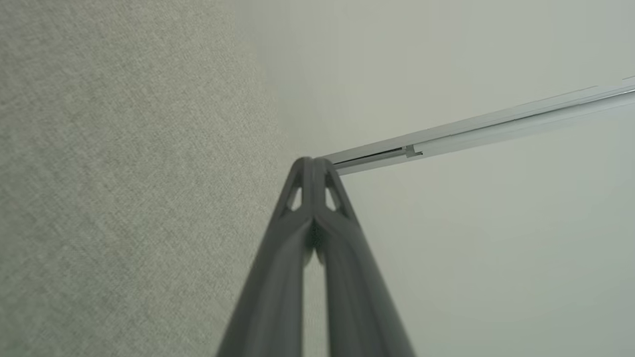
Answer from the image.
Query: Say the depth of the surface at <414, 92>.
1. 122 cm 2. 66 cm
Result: 2. 66 cm
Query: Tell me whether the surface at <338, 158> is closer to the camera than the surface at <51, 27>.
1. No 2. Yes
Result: 1. No
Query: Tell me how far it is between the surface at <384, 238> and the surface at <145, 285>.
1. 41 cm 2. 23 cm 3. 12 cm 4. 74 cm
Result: 4. 74 cm
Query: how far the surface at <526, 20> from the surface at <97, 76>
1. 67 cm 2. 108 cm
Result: 1. 67 cm
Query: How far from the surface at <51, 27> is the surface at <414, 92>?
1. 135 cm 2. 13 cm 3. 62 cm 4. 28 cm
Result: 3. 62 cm
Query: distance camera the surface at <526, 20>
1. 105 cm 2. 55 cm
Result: 2. 55 cm
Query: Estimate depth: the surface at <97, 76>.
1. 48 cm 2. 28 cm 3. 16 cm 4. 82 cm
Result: 3. 16 cm
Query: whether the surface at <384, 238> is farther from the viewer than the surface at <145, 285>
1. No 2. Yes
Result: 2. Yes
